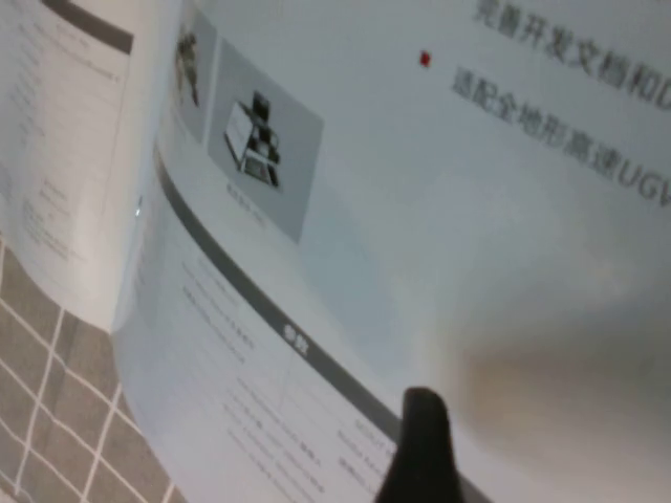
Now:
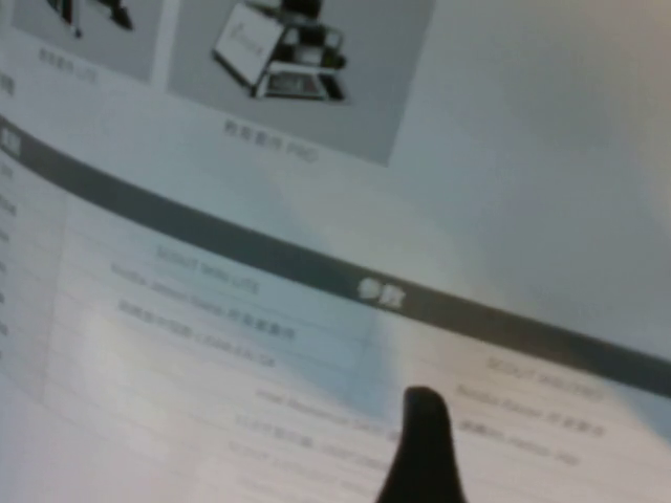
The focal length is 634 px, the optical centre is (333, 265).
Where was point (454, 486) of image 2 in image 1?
on the gripper
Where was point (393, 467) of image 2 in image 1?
on the gripper
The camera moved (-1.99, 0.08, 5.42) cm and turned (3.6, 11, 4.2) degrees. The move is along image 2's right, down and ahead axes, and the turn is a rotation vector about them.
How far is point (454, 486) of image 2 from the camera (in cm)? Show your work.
In image 1: it moves with the camera, so can't triangulate
Depth ≈ 8.5 cm
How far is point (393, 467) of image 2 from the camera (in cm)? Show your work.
In image 1: it moves with the camera, so can't triangulate
Depth ≈ 9.0 cm
